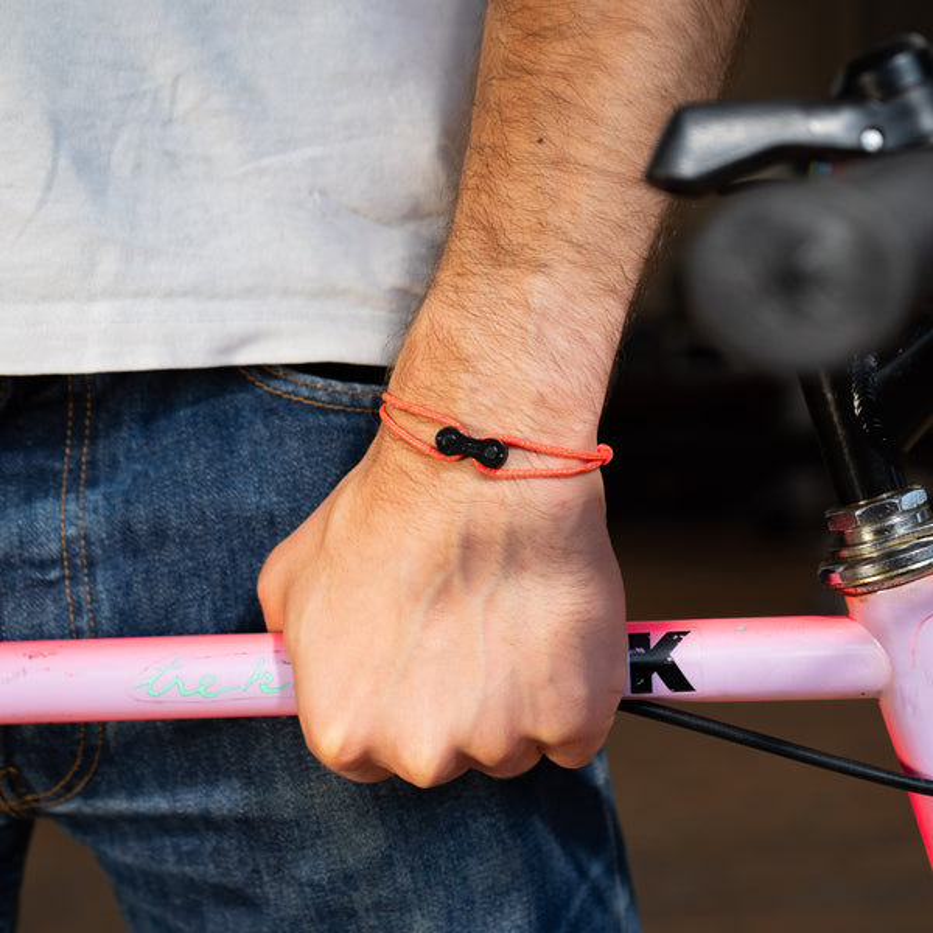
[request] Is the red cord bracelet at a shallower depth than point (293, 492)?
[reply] Yes.
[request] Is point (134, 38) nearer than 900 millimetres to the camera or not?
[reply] Yes.
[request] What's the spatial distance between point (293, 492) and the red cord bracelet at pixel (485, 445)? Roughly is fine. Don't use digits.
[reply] Ninety-six millimetres.
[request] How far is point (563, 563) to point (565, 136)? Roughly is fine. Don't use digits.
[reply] One hundred twenty-five millimetres.
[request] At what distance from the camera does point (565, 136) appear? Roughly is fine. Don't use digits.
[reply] Four hundred forty-seven millimetres.
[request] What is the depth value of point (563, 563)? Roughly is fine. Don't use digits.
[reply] Four hundred sixty-four millimetres.
